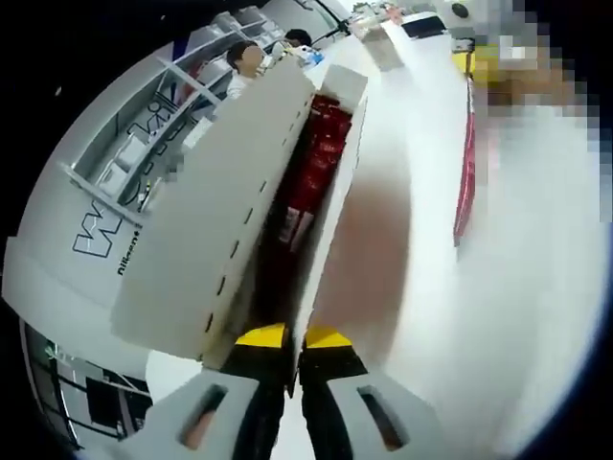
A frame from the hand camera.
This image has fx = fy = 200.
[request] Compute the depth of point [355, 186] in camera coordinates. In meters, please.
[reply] approximately 0.232 meters
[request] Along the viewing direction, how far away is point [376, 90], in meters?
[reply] approximately 0.307 meters
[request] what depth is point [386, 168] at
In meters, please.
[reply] approximately 0.213 meters
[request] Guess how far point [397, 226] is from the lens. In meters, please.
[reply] approximately 0.173 meters
